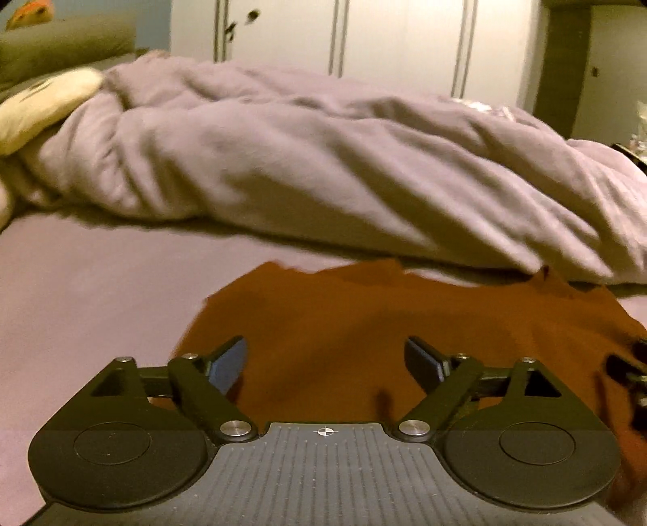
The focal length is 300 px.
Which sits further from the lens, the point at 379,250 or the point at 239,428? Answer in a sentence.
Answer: Looking at the point at 239,428 and the point at 379,250, the one further back is the point at 379,250.
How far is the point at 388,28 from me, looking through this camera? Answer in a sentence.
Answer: The distance from the camera to the point at 388,28 comes out to 1.407 m.
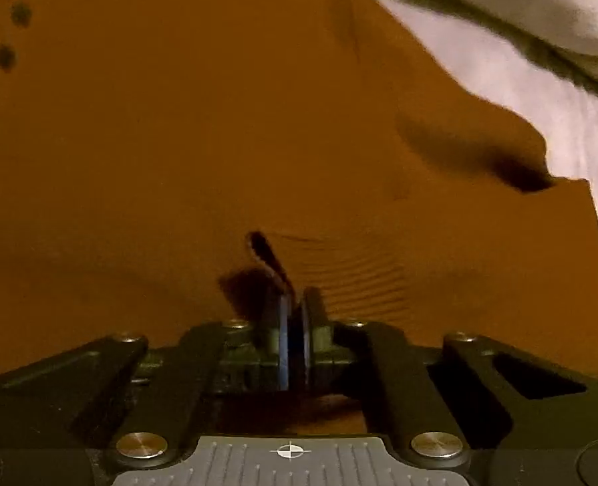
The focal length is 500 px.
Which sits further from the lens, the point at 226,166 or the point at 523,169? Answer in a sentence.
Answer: Looking at the point at 523,169 and the point at 226,166, the one further back is the point at 523,169.
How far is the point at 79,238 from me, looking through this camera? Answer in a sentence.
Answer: The distance from the camera to the point at 79,238 comes out to 0.158 m.
